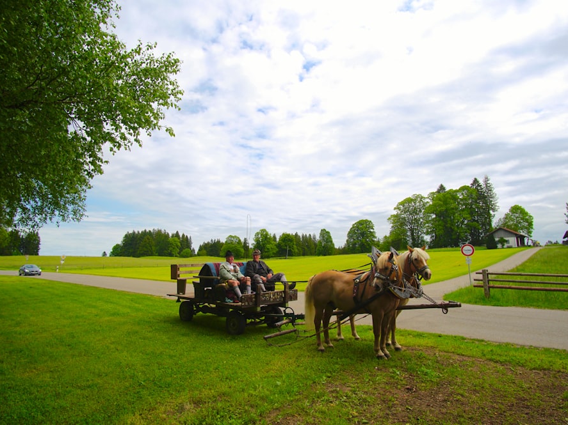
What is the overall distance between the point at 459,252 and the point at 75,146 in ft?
191

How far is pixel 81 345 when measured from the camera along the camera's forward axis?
743 centimetres

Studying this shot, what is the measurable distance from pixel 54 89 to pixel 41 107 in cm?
56

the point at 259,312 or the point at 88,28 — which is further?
the point at 259,312

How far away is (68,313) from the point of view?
11860 millimetres

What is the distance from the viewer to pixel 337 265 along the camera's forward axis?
4363 centimetres

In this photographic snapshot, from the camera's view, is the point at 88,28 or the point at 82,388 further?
the point at 88,28

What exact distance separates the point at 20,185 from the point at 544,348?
12.2 metres

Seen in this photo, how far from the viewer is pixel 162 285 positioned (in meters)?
24.7

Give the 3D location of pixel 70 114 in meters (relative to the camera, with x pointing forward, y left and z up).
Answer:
(6.98, 4.67, 2.15)

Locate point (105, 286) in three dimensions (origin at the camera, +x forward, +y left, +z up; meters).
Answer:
(23.68, 13.22, -5.51)

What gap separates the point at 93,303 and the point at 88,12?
1212 centimetres

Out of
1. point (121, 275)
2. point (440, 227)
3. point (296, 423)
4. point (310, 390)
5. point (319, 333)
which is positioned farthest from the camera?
point (440, 227)

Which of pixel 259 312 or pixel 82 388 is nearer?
pixel 82 388

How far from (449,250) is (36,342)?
2613 inches

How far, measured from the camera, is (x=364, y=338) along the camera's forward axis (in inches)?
304

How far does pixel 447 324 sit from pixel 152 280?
2702 centimetres

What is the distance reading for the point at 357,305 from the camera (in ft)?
20.9

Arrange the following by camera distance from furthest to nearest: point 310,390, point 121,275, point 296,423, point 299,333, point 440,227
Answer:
point 440,227, point 121,275, point 299,333, point 310,390, point 296,423

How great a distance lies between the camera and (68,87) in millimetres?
5999

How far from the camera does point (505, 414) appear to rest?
13.1ft

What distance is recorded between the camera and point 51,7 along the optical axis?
18.9 feet

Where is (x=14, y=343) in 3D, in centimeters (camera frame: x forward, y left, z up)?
(778, 656, -320)
